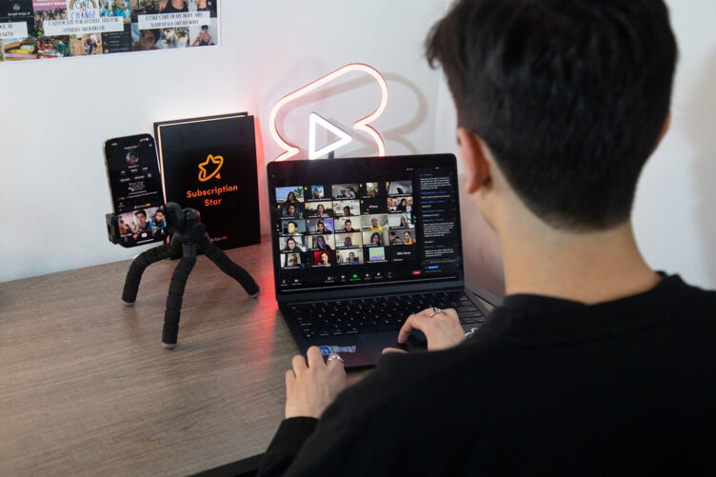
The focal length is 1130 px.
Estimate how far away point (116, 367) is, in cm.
151.3
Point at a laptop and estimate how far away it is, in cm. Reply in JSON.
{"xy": [366, 249], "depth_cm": 170.3}
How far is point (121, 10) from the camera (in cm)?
168.7
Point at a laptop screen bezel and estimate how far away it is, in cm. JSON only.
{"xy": [375, 287], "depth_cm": 169.7}
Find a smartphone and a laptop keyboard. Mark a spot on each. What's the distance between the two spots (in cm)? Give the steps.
Smartphone: pixel (136, 189), depth ≈ 158.0 cm
Laptop keyboard: pixel (378, 312), depth ≈ 163.9 cm
Difference in the image plane ≈ 38.3 cm
Depth difference = 163.9 - 158.0 = 5.9 cm
Distance = √(difference in the image plane² + depth difference²) = √(38.3² + 5.9²) = 38.8 cm
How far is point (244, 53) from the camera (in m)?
1.815
